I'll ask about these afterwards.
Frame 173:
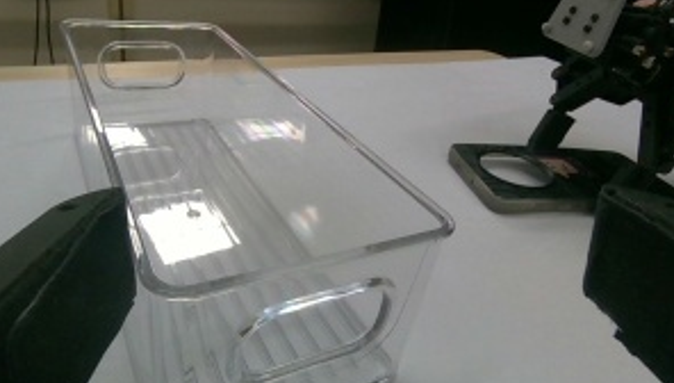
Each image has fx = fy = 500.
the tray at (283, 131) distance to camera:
10.3 inches
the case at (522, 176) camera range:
14.5 inches
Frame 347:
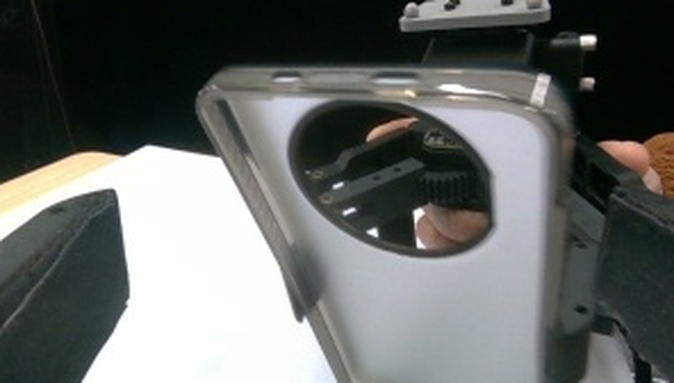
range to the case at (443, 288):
5.5 inches
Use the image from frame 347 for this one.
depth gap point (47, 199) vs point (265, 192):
13.0 inches
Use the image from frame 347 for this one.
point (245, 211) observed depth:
18.3 inches
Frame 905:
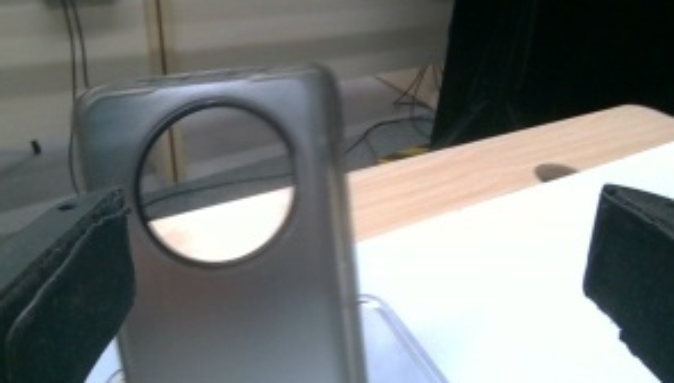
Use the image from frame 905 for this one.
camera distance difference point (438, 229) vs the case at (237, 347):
7.4 inches
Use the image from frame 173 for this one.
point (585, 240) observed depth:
12.5 inches
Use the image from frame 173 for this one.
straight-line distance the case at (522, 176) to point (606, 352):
6.3 inches
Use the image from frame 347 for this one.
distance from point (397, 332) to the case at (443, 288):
1.5 inches
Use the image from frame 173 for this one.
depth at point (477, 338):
9.0 inches
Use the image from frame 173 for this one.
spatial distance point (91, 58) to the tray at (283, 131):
5.7 inches
